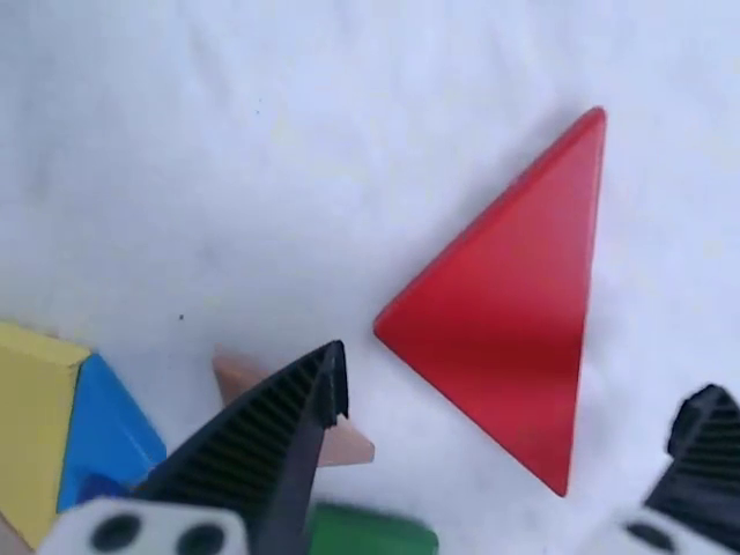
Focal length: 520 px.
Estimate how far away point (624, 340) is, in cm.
12.6
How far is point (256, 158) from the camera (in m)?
0.118
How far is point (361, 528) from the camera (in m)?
0.142
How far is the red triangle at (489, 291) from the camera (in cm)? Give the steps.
True size ≈ 3.8 cm
Opposite edges: (410, 283), (586, 302)
Apparent size = √((586 - 410)² + (302 - 283)²) = 177 px
Distance = focal length · true size / apparent size = 520 · 3.8 / 177 = 11.2 cm
